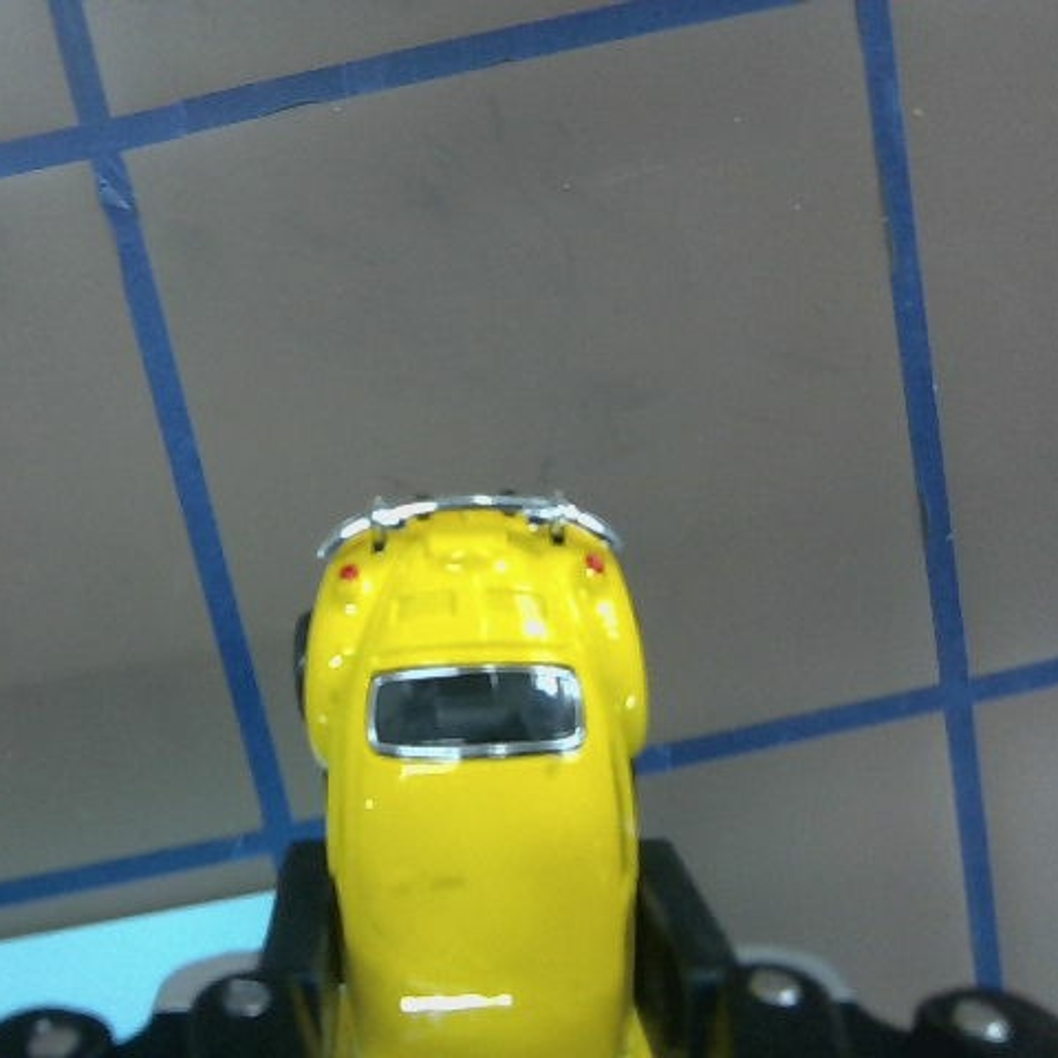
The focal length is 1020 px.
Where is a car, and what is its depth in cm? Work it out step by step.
Pixel: (470, 655)
Opposite edges: (327, 775), (631, 775)
Apparent size = 631 - 327 = 304 px
Physical size ~ 3.9 cm
Depth = focal length * physical size / apparent size = 1020 * 3.9 / 304 = 13.1 cm
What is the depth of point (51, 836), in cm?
35.3
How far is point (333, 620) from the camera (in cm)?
13.7
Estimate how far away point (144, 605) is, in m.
0.338
